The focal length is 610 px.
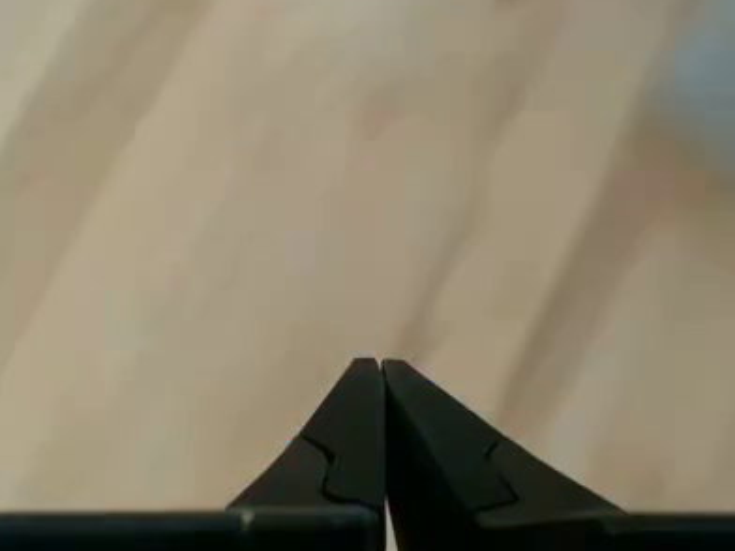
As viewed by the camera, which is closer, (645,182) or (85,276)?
(85,276)

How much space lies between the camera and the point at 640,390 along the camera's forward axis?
0.269 m

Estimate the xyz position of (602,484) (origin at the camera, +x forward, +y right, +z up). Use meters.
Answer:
(0.262, 0.098, -0.088)

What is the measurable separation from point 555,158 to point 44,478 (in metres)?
0.253

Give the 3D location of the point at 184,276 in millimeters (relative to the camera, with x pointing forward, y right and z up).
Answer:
(246, -76, 0)

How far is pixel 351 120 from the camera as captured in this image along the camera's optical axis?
263 millimetres

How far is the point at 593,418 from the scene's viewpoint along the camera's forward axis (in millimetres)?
265

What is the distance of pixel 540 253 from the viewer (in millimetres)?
268

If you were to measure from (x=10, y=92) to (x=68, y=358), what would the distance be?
0.115 meters

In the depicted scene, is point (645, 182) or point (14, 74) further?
point (645, 182)

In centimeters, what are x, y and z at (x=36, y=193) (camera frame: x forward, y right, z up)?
(24.1, -13.8, 3.4)

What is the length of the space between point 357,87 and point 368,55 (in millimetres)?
16

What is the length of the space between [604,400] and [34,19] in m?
0.293

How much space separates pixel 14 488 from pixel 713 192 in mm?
323

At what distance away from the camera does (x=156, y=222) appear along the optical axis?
247 mm

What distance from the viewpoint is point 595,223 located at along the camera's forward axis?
0.273 meters

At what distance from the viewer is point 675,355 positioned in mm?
272

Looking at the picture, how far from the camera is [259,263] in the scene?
25.1 centimetres

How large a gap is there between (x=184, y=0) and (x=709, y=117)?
0.241m

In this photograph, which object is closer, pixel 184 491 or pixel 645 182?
pixel 184 491

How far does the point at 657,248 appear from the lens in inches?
10.88
